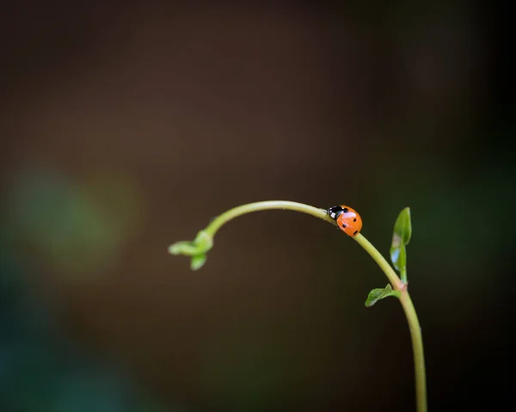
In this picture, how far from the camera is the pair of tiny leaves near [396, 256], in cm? About 13.8 cm
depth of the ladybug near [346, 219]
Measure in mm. About 146 mm
